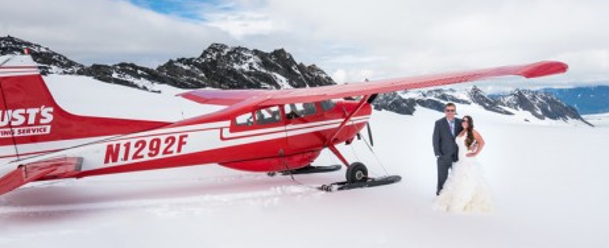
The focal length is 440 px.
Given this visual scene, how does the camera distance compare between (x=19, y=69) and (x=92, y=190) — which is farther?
(x=92, y=190)

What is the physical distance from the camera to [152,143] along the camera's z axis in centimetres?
700

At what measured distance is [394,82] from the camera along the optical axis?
7387 mm

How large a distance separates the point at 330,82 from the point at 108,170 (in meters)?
64.4

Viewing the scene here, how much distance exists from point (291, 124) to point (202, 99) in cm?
465

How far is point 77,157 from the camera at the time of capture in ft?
22.0

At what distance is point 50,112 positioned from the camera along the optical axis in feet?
22.6

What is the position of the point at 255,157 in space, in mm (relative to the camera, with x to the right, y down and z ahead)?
(-838, 579, 7875)

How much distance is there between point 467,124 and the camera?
6263mm

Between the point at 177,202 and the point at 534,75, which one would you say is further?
the point at 177,202

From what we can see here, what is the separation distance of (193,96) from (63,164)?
618 centimetres

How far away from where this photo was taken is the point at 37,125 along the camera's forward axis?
6.83 m

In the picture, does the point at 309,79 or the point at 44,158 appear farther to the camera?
the point at 309,79

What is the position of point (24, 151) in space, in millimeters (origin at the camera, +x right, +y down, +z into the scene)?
(-3887, 371, 6747)

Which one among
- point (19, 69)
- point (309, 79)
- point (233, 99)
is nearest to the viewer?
point (19, 69)

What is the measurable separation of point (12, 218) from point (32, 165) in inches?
27.4

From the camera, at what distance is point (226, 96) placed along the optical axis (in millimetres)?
11787

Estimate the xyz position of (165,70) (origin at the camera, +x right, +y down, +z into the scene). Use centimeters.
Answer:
(-1662, -648, 5594)

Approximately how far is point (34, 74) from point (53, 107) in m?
0.54

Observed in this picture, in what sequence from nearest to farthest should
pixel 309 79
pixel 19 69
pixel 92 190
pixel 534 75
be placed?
pixel 534 75, pixel 19 69, pixel 92 190, pixel 309 79

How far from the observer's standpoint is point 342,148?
13061 mm

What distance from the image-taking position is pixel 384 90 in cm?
706

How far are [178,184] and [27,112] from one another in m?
2.56
